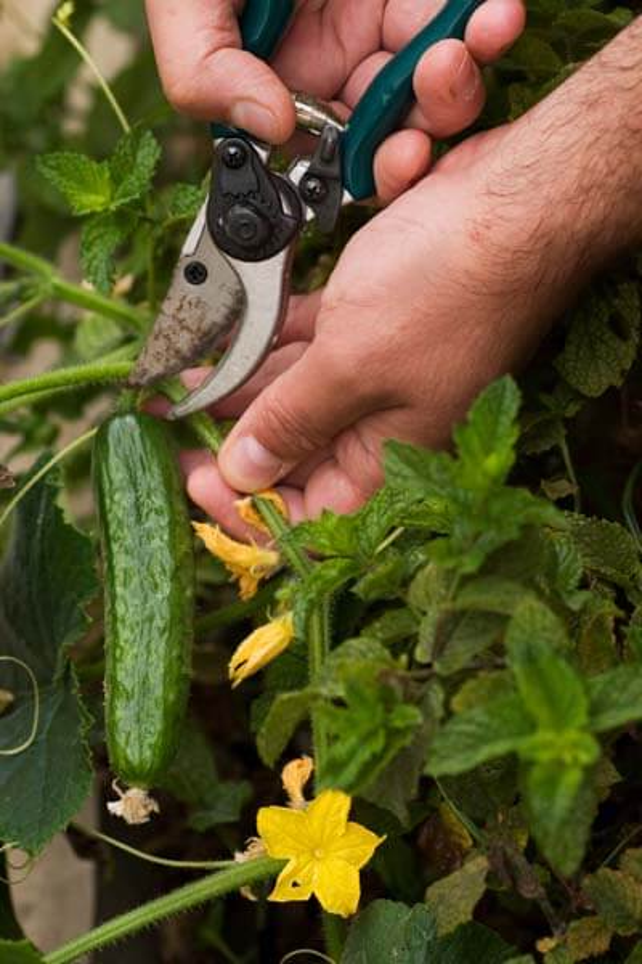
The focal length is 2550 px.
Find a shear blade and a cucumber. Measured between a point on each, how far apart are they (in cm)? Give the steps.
Shear blade: pixel (191, 310), depth ≈ 91.1 cm
Cucumber: pixel (145, 601), depth ≈ 88.8 cm
Difference across the image ≈ 10.4 cm
Depth difference = 91.1 - 88.8 = 2.3 cm
Total distance = √(difference across the image² + depth difference²) = √(10.4² + 2.3²) = 10.7 cm
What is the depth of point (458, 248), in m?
0.835
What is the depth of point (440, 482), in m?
0.710
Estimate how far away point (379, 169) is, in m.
0.890
